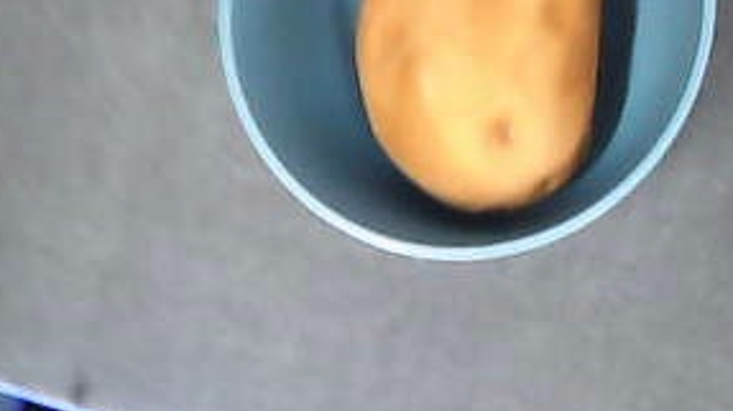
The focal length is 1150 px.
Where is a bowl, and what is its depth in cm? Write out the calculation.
Pixel: (277, 11)
Endpoints: (218, 6), (716, 6)
Size in pixels = 716 - 218 = 498 px
Real size ≈ 12.1 cm
Depth = focal length · real size / size in pixels = 1150 · 12.1 / 498 = 27.9 cm
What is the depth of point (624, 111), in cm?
31.0
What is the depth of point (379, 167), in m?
0.32
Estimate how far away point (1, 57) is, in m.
0.36
